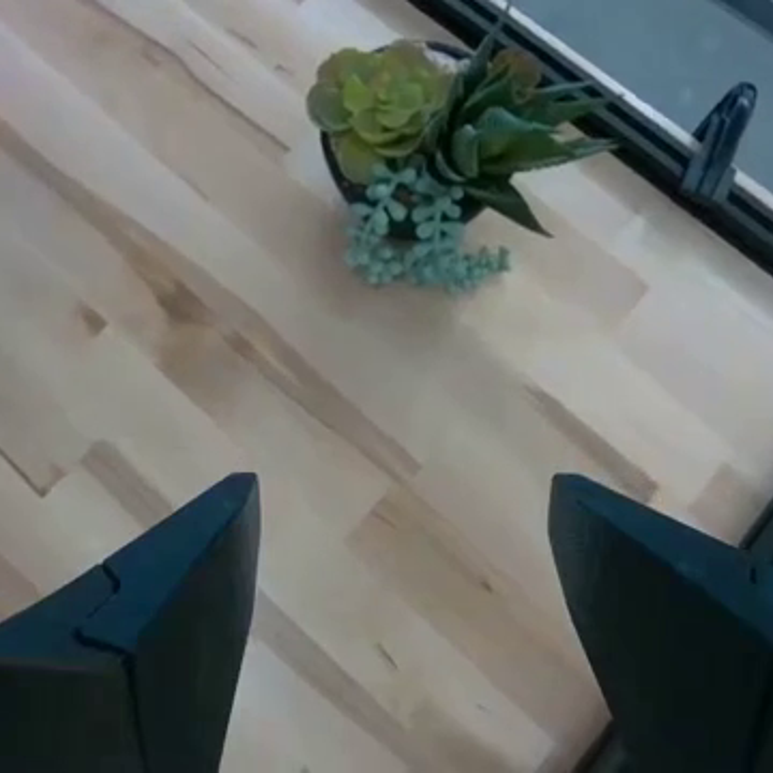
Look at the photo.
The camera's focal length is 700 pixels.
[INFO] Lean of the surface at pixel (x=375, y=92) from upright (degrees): 82
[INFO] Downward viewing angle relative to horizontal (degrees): 75
